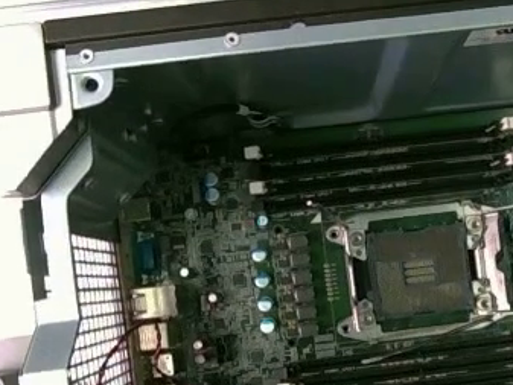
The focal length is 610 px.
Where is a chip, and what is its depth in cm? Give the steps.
Location: (419, 268)
Endpoints: (370, 277), (468, 266)
Size in pixels = √((468 − 370)² + (277 − 266)²) = 99 px
True size ≈ 5.8 cm
Distance = focal length × true size / size in pixels = 610 × 5.8 / 99 = 35.7 cm
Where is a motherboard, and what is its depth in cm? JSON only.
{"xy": [460, 260], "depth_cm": 35.2}
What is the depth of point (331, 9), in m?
0.20
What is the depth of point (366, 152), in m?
0.35
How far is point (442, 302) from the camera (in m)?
0.35
